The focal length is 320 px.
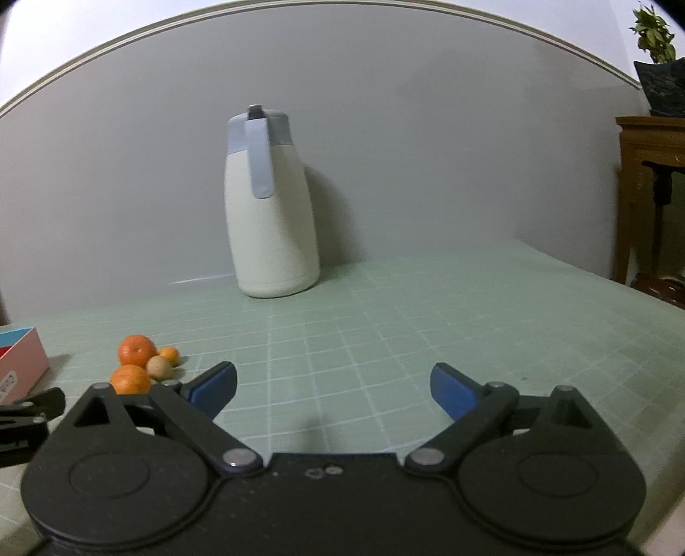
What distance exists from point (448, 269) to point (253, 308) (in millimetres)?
313

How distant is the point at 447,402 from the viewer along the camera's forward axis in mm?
119

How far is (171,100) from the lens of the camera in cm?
46.5

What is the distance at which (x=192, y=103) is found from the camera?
0.474 meters

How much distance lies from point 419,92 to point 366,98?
4.39 inches

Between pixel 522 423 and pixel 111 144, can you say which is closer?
pixel 522 423

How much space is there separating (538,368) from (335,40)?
623mm

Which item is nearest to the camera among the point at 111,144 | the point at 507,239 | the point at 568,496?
the point at 568,496

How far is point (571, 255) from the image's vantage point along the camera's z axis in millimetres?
684

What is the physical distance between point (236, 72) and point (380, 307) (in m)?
0.492

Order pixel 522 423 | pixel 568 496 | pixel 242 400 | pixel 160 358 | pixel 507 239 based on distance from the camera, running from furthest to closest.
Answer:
pixel 507 239 → pixel 160 358 → pixel 242 400 → pixel 522 423 → pixel 568 496

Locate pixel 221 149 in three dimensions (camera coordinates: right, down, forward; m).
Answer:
(-0.203, -0.255, 0.510)

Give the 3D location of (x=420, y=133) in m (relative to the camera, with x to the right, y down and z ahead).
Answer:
(0.168, -0.305, 0.548)

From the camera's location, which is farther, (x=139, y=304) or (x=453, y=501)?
(x=139, y=304)

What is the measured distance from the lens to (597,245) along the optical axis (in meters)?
0.692

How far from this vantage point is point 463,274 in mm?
470

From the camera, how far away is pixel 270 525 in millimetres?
42

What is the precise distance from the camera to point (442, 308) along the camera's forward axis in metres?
0.368

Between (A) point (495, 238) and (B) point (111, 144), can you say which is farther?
(A) point (495, 238)

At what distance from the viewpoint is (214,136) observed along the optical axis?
0.500 meters

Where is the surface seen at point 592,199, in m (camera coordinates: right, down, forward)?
(0.722, -0.257, 0.646)

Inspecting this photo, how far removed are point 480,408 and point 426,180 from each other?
0.574 meters

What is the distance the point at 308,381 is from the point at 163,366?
13.9cm
